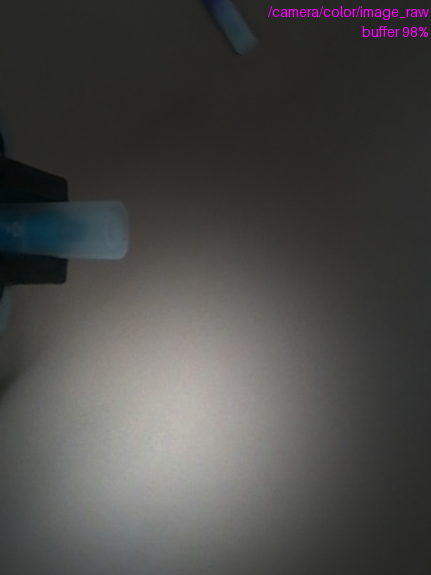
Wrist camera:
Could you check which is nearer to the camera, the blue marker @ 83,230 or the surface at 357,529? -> the blue marker @ 83,230
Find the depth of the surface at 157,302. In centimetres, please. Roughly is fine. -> 37 centimeters
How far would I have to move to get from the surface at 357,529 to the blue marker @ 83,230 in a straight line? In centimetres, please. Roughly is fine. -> 28 centimeters
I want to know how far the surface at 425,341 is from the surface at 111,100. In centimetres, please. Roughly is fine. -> 27 centimeters
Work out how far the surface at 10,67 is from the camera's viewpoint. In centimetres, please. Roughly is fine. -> 41 centimeters
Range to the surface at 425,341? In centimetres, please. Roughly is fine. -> 35 centimeters
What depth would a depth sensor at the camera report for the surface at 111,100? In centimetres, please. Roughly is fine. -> 40 centimeters
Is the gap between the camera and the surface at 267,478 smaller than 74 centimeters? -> yes
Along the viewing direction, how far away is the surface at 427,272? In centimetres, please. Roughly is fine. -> 35 centimeters
